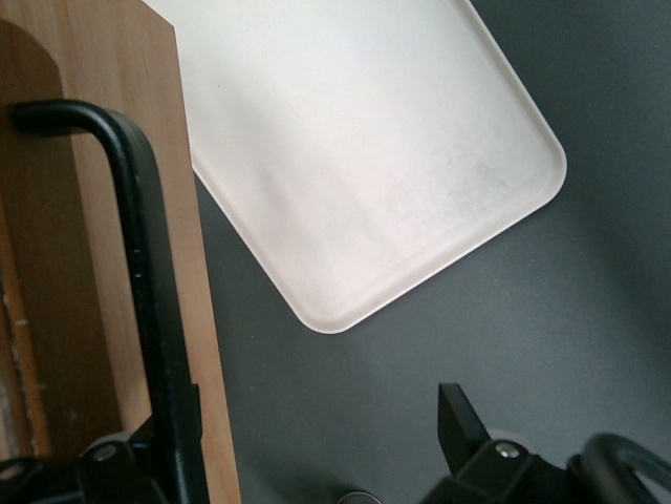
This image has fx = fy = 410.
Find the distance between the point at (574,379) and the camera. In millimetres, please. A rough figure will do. It's roughly 372mm from the lens.
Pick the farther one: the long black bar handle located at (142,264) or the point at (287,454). Probably the point at (287,454).
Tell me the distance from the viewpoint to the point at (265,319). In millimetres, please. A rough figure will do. I'd estimate 394mm.
